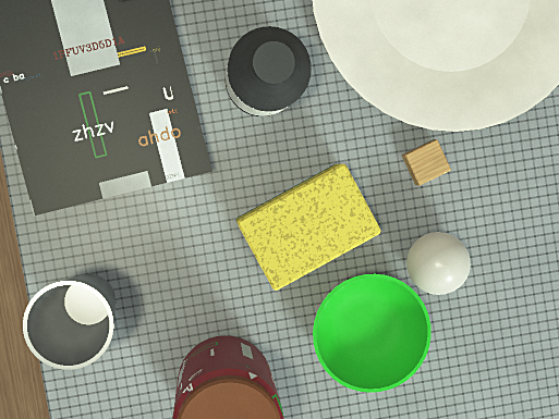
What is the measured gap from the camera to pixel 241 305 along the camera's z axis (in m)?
0.762

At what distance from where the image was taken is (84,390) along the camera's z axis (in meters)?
0.755

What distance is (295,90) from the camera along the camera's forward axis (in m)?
0.654

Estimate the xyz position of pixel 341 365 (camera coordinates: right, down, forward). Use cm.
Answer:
(5.4, 13.5, 75.9)

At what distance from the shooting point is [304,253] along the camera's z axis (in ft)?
2.383

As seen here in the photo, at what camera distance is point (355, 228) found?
2.391 ft

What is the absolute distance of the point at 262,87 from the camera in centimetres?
64.0

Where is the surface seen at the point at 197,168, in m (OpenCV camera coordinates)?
(-0.069, -0.035, 0.730)

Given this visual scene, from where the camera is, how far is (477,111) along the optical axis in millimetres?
755

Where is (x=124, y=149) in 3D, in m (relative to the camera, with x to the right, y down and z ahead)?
(-0.129, -0.050, 0.724)

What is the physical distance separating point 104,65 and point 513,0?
358mm

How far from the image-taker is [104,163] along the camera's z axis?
0.724m

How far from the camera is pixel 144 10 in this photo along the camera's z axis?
719 mm
